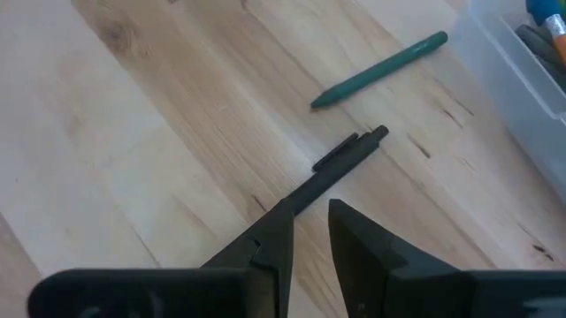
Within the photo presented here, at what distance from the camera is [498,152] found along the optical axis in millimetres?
153

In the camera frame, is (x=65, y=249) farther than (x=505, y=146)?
No

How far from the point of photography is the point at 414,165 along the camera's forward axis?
14.9 centimetres

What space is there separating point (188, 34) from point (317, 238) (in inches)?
5.22

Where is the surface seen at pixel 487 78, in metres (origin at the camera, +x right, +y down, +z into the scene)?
(0.106, -0.044, 0.148)

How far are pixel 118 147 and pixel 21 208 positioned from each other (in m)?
0.052

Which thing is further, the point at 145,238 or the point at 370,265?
the point at 145,238

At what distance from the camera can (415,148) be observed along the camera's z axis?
152 mm

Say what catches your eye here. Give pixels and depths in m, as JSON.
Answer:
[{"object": "black pen", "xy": [340, 163], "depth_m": 0.143}, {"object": "green pencil", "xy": [380, 66], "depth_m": 0.160}]

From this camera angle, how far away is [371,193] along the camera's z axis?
14.5cm

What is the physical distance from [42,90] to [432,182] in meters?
0.211

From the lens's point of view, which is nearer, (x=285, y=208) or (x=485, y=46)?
(x=285, y=208)

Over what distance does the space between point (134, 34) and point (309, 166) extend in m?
0.124

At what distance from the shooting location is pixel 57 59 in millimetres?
156

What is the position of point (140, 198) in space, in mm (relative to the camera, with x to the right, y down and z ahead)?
(-70, 18, 140)

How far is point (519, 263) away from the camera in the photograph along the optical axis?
13.9cm

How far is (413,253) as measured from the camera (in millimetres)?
65

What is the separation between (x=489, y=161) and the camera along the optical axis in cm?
15.1
